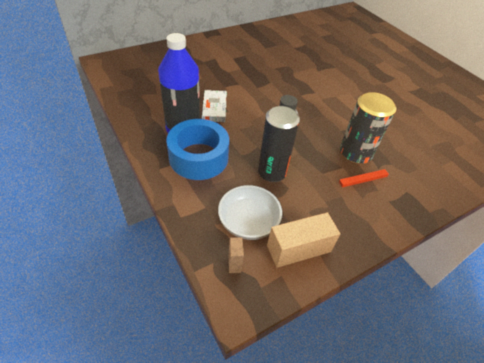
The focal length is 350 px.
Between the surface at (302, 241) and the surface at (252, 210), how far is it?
About 121 mm.
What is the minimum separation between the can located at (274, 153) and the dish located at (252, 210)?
About 33 mm.
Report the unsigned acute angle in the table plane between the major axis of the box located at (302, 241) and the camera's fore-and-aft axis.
About 67°.
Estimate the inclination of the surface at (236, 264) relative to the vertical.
About 0°.
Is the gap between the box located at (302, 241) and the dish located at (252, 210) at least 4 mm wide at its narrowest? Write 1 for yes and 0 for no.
1
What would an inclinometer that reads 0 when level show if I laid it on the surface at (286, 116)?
About 0°.
